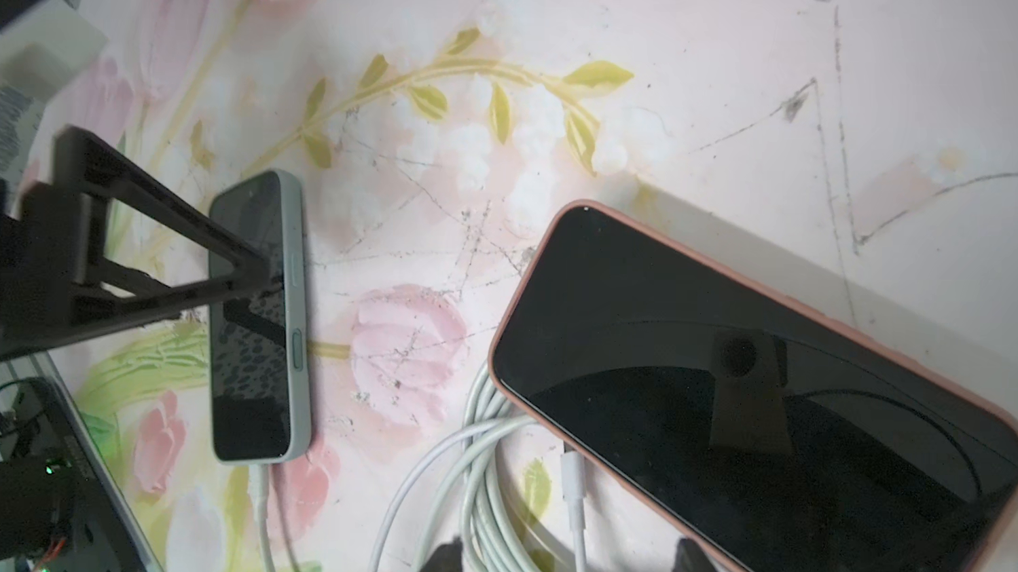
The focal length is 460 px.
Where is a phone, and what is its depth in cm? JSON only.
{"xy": [261, 412], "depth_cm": 24.5}
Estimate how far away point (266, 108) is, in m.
0.278
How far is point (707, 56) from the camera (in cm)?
17.4
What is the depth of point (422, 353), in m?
0.220
